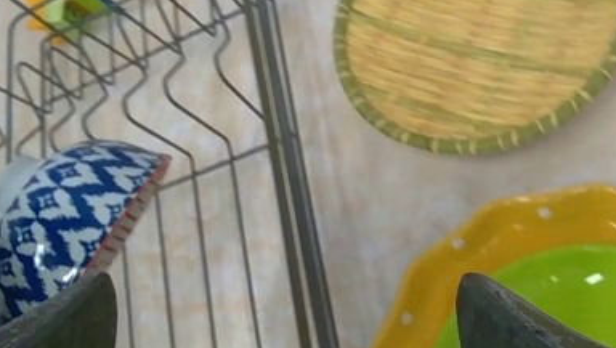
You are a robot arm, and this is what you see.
<question>Tell me the distance from the camera to the spot at (x=409, y=29). Answer in a sentence.</question>
<answer>The range from the camera to the spot at (x=409, y=29) is 43.3 cm.</answer>
<question>Find which of the spot at (x=358, y=334) and the spot at (x=5, y=250) lies farther from the camera. Answer in a sentence.</question>
<answer>As for the spot at (x=358, y=334) and the spot at (x=5, y=250), the farther away is the spot at (x=358, y=334).</answer>
<question>What's the distance between the spot at (x=5, y=215) and the spot at (x=358, y=334)? Answer in a sentence.</question>
<answer>The spot at (x=5, y=215) and the spot at (x=358, y=334) sit about 20.6 cm from each other.</answer>
<question>17 cm: is the spot at (x=607, y=138) farther than that from the camera?</question>
<answer>yes</answer>
<question>how far the spot at (x=538, y=231) from the spot at (x=409, y=29)
Answer in a sentence.</question>
<answer>The spot at (x=409, y=29) lies at a distance from the spot at (x=538, y=231) of about 15.8 cm.</answer>
<question>The spot at (x=387, y=47) vs the spot at (x=5, y=215), which is nearer the lens? Answer in a sentence.</question>
<answer>Between the spot at (x=387, y=47) and the spot at (x=5, y=215), the lens is nearest to the spot at (x=5, y=215).</answer>
